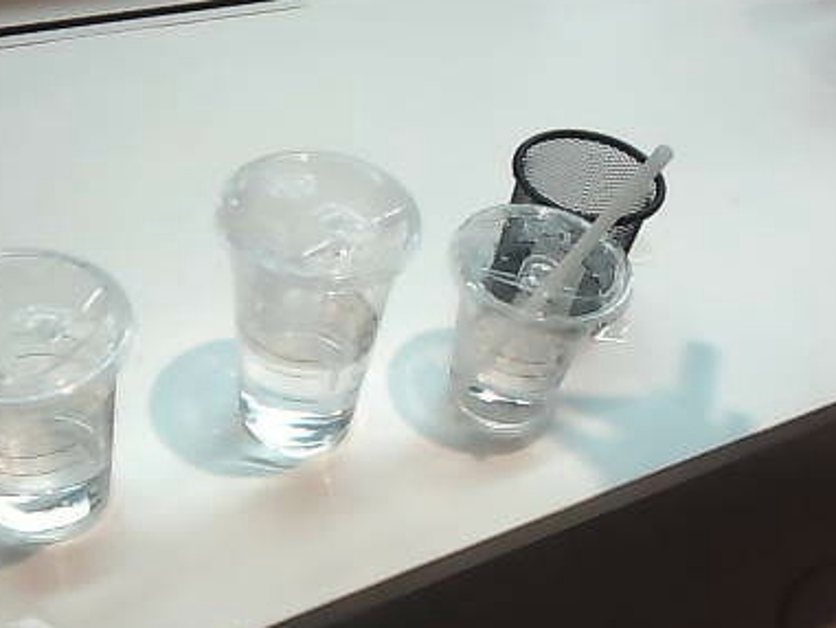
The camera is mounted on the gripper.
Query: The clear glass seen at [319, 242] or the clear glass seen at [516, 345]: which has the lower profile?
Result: the clear glass seen at [516, 345]
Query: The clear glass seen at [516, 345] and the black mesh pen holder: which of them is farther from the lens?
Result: the black mesh pen holder
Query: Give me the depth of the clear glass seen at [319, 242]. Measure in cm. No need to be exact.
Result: approx. 46 cm
